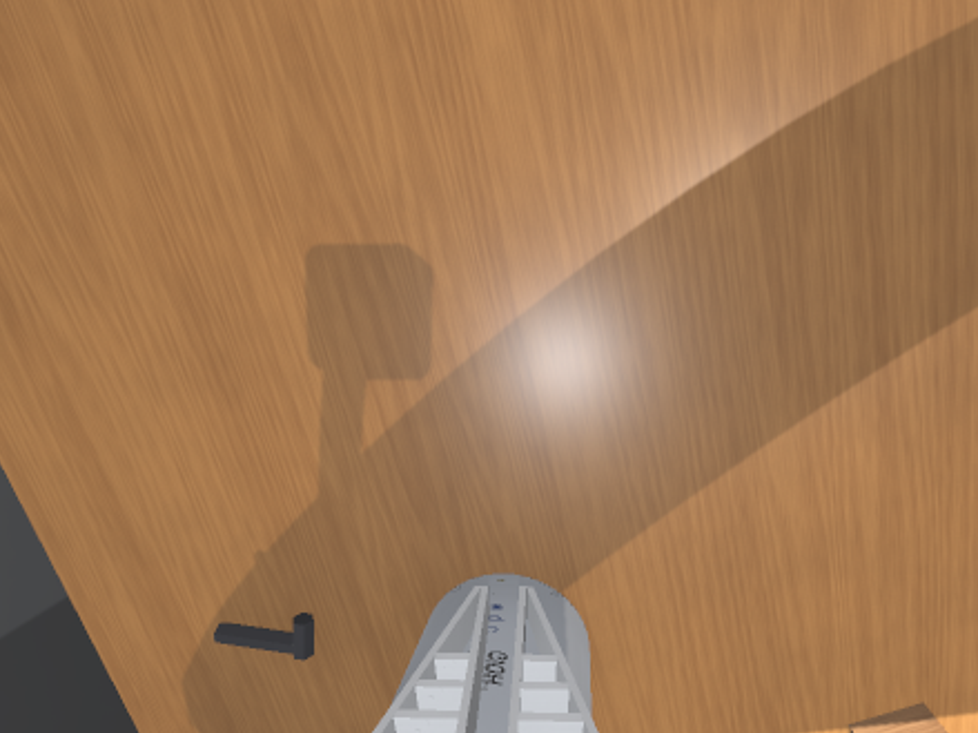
Query: Compute the left/right, up/down and forward/back components of the move to the hex key, in the hand frame. [cm] No need to be exact.
Result: 11 centimetres to the left, 10 centimetres down and 7 centimetres forward, relative to the hand.
Query: Euclidean distance, fingertips → the spot at pixel x=883, y=700, in cm? No need to be exact.
Result: Around 21 centimetres to the spot at pixel x=883, y=700.
